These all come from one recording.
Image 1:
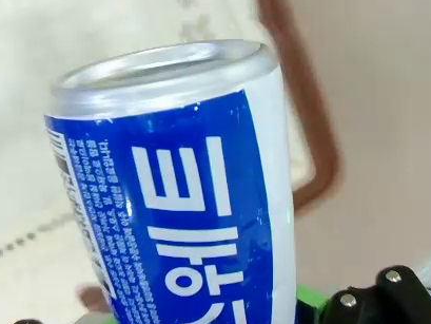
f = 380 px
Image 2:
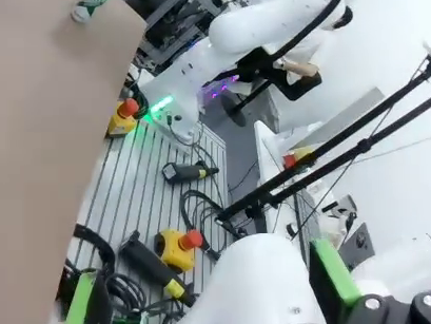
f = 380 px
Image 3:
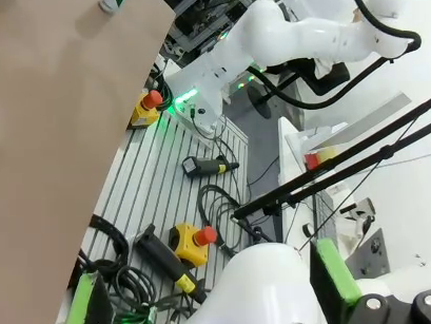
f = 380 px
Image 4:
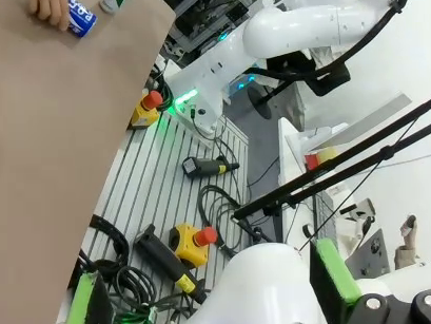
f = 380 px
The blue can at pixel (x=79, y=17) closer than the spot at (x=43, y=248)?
Nope.
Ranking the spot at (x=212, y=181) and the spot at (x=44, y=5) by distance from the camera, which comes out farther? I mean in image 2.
spot at (x=212, y=181)
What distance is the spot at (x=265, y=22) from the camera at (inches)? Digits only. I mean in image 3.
34.8
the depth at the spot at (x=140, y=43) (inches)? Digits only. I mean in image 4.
39.3
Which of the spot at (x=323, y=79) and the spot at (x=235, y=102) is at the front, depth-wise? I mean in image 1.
spot at (x=235, y=102)
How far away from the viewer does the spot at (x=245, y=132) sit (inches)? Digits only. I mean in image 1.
3.4
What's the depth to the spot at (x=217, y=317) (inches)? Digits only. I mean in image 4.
16.0
